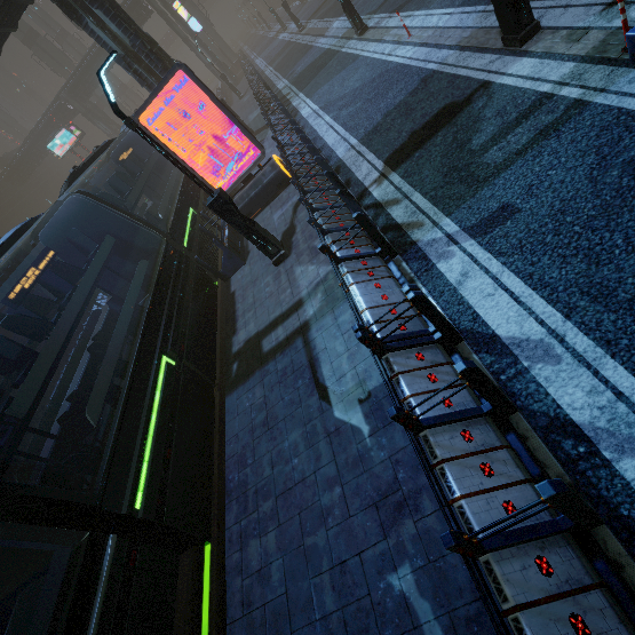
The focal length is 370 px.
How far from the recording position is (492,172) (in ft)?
21.4

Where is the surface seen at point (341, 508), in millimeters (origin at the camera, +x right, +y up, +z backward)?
(324, -2593, -5149)

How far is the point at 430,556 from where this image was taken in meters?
4.16

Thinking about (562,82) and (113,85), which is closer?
(562,82)

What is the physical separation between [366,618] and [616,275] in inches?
191

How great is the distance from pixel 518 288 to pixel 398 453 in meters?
2.78

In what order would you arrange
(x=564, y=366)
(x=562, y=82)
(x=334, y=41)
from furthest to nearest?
(x=334, y=41)
(x=562, y=82)
(x=564, y=366)

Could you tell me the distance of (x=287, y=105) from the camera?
63.8 feet

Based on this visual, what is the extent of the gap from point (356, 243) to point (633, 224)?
4239 millimetres

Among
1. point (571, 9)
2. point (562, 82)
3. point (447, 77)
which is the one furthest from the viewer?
point (447, 77)

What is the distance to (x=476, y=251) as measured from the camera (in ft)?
19.3

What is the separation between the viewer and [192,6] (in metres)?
42.1

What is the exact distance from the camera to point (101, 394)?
648 centimetres

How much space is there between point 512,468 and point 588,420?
37.6 inches

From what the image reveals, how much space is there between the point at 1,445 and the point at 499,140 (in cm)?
1036

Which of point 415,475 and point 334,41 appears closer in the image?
point 415,475

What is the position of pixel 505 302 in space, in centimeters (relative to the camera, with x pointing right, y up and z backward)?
(259, 22, -509)

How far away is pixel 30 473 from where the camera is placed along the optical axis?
6959 millimetres

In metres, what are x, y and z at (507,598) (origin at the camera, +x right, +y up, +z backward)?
(1.48, -2.18, -2.99)

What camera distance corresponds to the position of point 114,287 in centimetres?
1165

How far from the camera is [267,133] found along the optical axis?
63.1 feet

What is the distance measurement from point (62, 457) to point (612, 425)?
929 centimetres

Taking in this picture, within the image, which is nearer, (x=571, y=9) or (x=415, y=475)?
(x=415, y=475)
